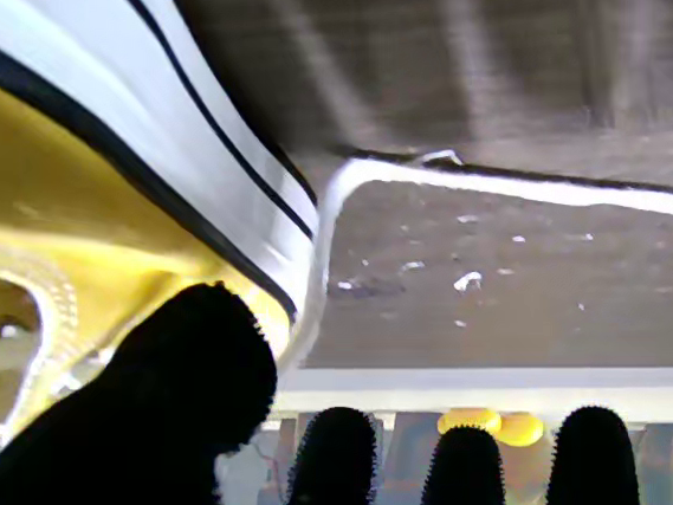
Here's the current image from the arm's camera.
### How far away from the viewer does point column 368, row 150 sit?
17.1 cm

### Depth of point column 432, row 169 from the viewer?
17.3 cm

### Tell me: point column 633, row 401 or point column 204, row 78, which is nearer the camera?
Point column 204, row 78

